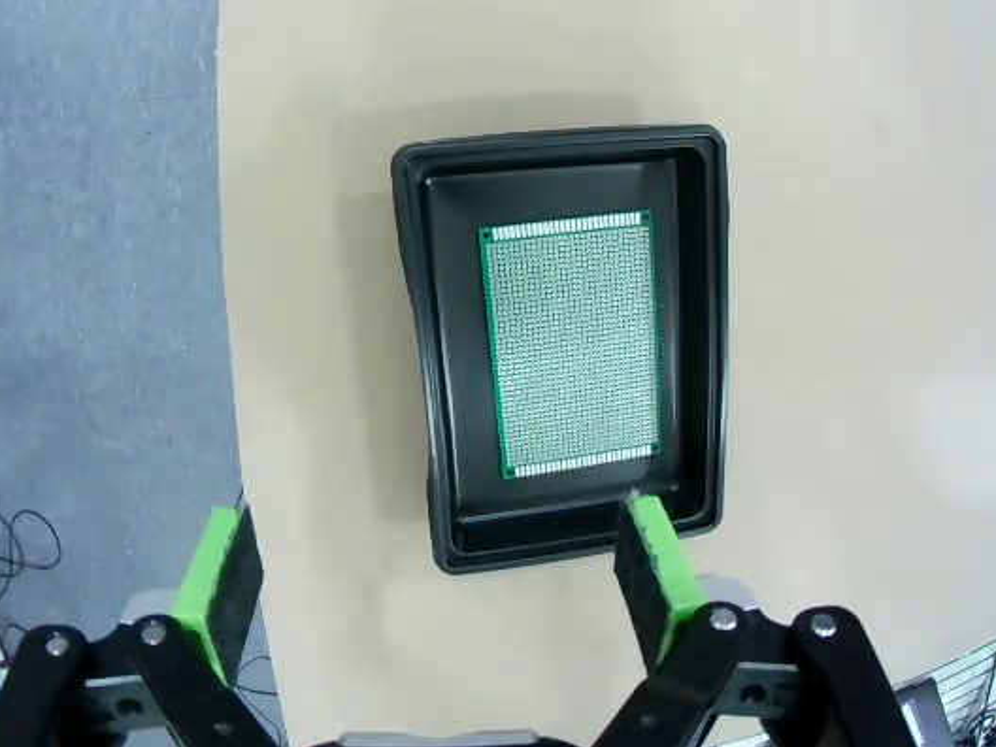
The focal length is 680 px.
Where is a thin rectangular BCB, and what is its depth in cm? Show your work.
Location: (570, 340)
Endpoints: (490, 353), (657, 336)
Apparent size = sqrt((657 - 490)^2 + (353 - 336)^2) = 168 px
Real size: about 8.0 cm
Distance from the camera = focal length * real size / apparent size = 680 * 8.0 / 168 = 32.4 cm
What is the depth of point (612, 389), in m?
0.311
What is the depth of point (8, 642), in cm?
126.4
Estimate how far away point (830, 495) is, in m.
0.340
